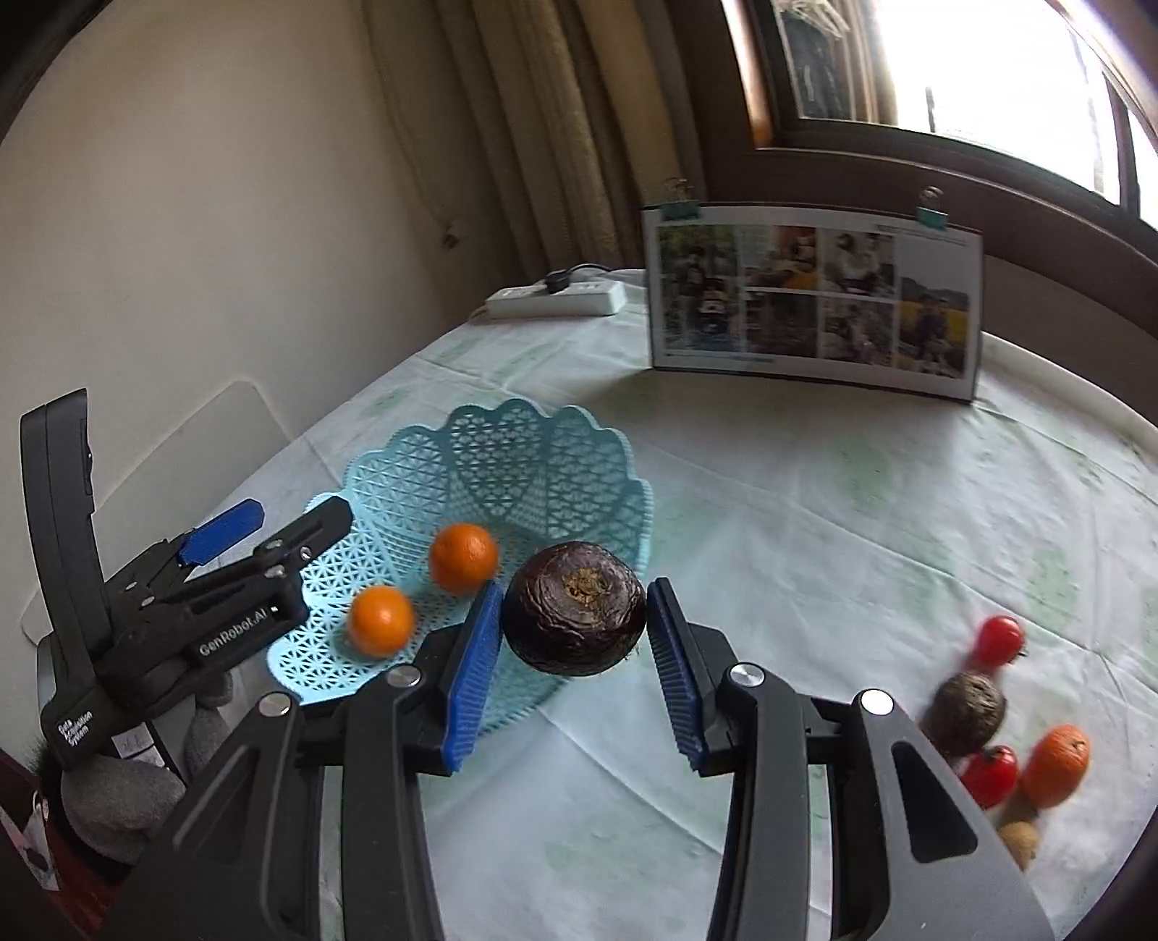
Prompt: Set the gripper width for the orange at <464, 554>: how wide is it?
Response: 3.8 centimetres.

Prompt: Seen from the camera, which is farther off, the orange at <464, 554> or the clipped photo board at <830, 295>?
Response: The clipped photo board.

Prompt: I'd like to know the distance between the orange at <464, 554> and the dark brown wrinkled fruit at <572, 606>.
Response: 12.8 centimetres.

